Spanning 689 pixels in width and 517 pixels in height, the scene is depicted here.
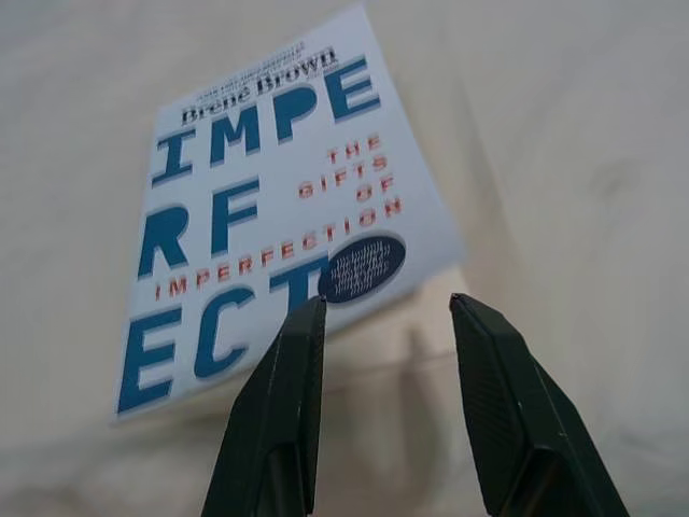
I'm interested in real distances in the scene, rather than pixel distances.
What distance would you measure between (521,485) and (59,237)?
23.8cm

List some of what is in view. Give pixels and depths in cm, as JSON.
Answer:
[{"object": "book", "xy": [270, 206], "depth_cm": 19.3}]

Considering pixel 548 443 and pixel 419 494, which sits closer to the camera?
pixel 548 443

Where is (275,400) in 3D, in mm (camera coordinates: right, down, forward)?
(-12, 24, 72)

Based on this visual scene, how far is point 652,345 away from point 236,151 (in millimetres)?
197

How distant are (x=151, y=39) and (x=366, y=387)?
308 millimetres

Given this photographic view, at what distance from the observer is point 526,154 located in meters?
0.211

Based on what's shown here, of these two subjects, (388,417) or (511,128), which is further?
(511,128)

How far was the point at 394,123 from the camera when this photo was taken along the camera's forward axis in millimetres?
198

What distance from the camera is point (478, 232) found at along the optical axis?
0.185m

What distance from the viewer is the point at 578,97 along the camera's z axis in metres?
0.229

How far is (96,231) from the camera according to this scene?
0.223m

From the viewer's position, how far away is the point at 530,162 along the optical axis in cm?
20.8

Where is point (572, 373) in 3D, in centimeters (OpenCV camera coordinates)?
(8.0, 4.2, 15.2)

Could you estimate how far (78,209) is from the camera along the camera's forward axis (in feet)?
0.769

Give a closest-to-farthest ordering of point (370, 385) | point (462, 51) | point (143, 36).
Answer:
point (370, 385)
point (462, 51)
point (143, 36)

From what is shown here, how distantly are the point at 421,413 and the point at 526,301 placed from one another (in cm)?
6.0

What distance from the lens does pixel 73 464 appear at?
0.532ft
